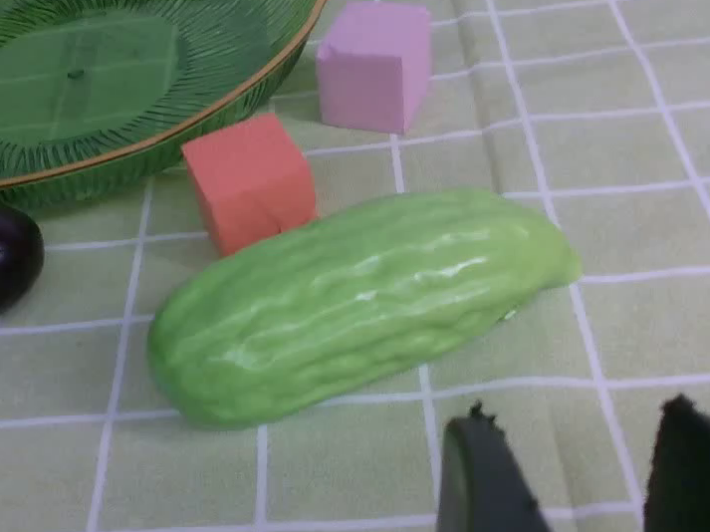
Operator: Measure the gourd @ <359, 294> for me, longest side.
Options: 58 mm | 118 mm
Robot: 118 mm
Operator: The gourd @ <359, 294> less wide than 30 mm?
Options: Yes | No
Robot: No
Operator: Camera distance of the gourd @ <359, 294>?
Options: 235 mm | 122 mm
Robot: 235 mm
